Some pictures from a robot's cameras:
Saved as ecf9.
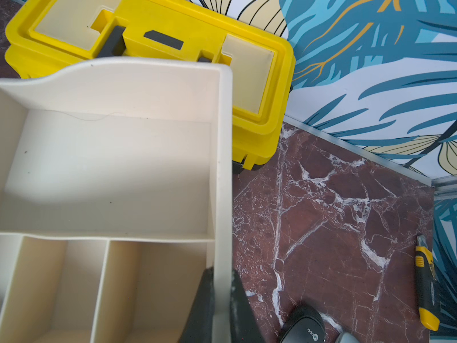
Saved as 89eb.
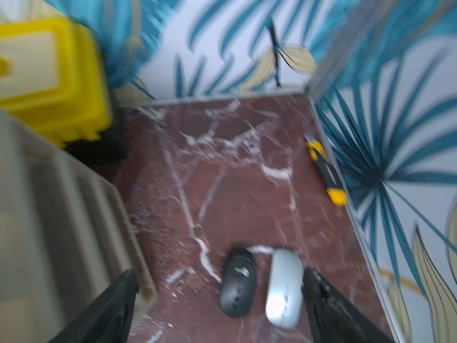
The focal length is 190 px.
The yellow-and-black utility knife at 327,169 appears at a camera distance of 42.1 centimetres.
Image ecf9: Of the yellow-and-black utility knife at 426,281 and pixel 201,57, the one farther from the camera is the yellow-and-black utility knife at 426,281.
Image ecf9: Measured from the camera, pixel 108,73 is 11.7 centimetres away.
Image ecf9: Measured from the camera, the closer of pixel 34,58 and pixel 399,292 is pixel 34,58.
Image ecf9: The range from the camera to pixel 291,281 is 37.1 centimetres.
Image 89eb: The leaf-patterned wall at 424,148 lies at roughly 32.1 centimetres from the camera.
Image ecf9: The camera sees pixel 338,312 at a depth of 37.3 centimetres.
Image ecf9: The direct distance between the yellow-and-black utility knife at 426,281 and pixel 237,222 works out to 38.5 centimetres.
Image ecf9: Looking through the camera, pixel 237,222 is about 38.0 centimetres away.
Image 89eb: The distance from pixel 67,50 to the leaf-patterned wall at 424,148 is 54.6 centimetres.
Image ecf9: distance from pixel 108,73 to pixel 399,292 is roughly 57.8 centimetres
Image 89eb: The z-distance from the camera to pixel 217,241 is 36.7 centimetres.
